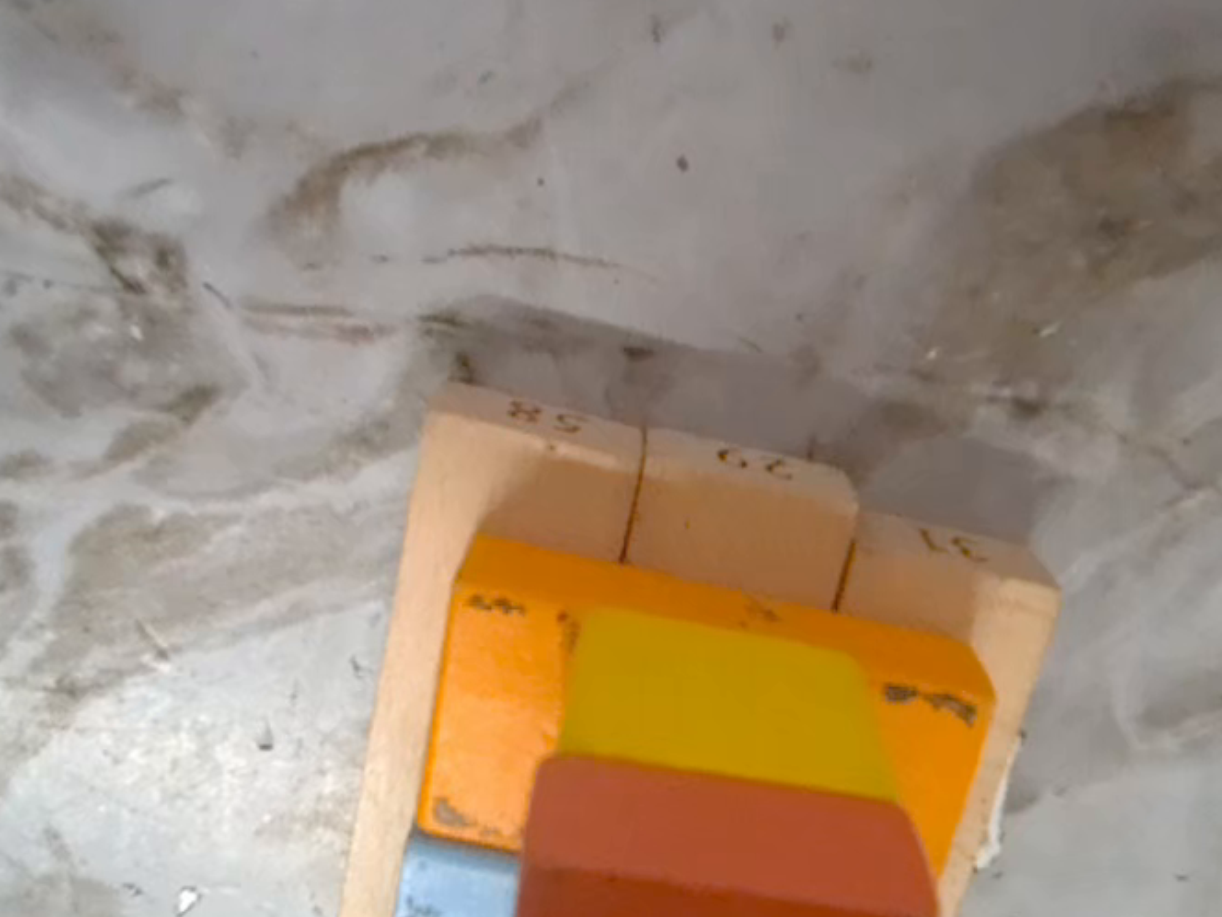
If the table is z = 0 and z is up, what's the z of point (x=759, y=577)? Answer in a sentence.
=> Point (x=759, y=577) is 1.5 centimeters above the table.
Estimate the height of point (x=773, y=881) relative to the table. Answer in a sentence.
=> Point (x=773, y=881) is 7.2 centimeters above the table.
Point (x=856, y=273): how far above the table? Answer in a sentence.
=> Relative to the table, the height of point (x=856, y=273) is 0.0 centimeters.
